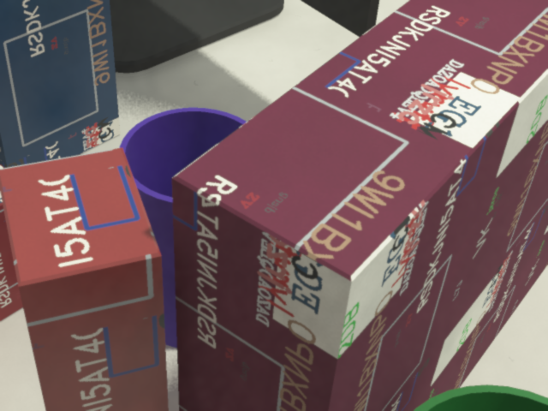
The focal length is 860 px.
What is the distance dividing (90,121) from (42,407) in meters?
0.194

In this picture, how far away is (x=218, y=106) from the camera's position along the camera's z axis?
0.587m

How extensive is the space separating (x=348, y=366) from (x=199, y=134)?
0.705 feet

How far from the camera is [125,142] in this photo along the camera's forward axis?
39.4 cm

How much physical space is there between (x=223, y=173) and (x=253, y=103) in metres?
0.373

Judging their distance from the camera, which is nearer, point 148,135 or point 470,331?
point 470,331

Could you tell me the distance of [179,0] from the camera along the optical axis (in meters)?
0.667

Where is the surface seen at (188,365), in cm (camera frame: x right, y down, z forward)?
(-2.7, 5.1, 27.4)

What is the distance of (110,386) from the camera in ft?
0.856

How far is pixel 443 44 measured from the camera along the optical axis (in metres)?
0.276

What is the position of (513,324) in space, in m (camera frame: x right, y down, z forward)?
(0.129, 0.064, 0.461)

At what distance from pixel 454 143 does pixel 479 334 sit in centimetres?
18.4

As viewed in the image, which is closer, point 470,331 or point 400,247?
point 400,247

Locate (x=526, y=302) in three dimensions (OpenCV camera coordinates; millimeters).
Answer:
(139, 54, 473)

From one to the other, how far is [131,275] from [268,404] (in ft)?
0.197

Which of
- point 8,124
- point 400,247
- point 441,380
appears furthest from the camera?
point 8,124

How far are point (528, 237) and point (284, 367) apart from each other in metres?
0.191

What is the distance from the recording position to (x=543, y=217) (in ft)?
1.302

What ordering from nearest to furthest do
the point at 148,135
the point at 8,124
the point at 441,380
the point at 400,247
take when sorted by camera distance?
the point at 400,247
the point at 441,380
the point at 148,135
the point at 8,124

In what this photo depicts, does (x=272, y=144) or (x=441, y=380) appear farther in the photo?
(x=441, y=380)

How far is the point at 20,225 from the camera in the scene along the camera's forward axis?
23.4 cm

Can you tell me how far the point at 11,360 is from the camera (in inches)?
16.75

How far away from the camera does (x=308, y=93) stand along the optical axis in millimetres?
252
